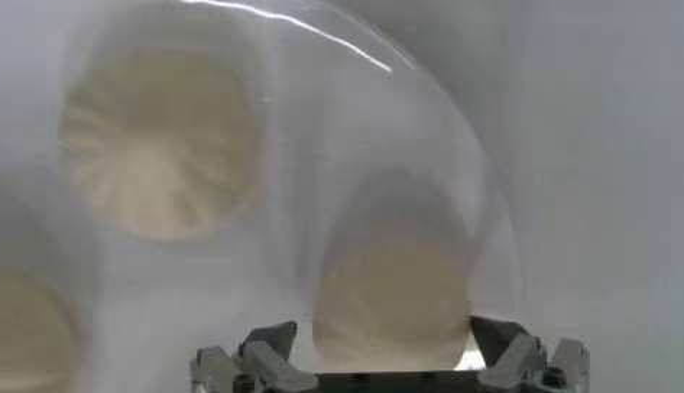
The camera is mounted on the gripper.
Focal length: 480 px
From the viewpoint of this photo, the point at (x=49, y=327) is 222 millimetres away.
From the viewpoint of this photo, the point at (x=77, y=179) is 221 millimetres away.
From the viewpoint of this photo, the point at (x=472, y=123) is 260 millimetres away.
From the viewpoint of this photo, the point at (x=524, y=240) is 266 millimetres away.
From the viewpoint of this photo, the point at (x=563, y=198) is 271 millimetres away.
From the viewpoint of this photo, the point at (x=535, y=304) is 269 millimetres away.
